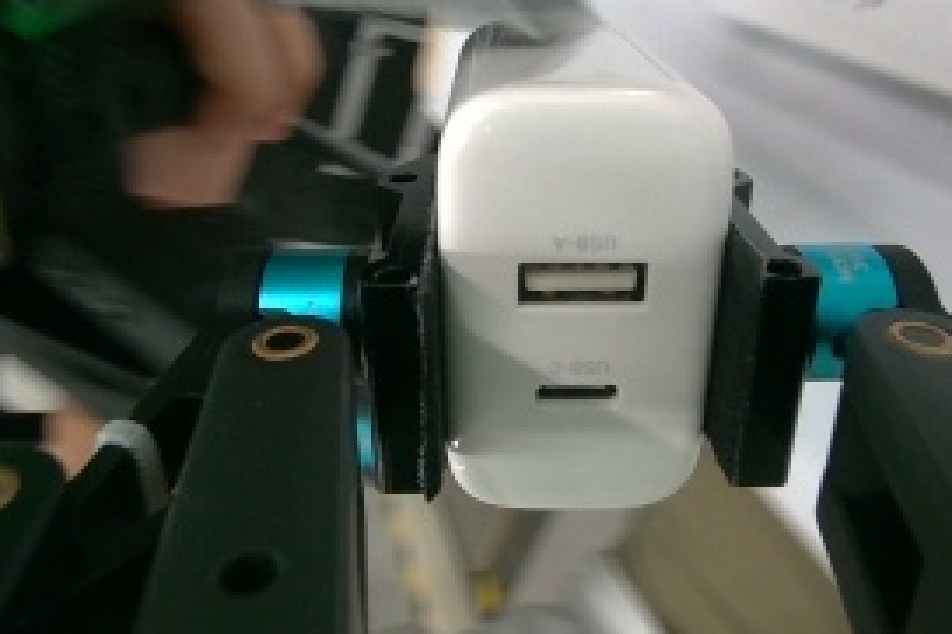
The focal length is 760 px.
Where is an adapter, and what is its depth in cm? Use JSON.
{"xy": [582, 159], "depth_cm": 8.7}
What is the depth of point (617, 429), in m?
0.099
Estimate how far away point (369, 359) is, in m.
0.085
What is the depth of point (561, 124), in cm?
8.6
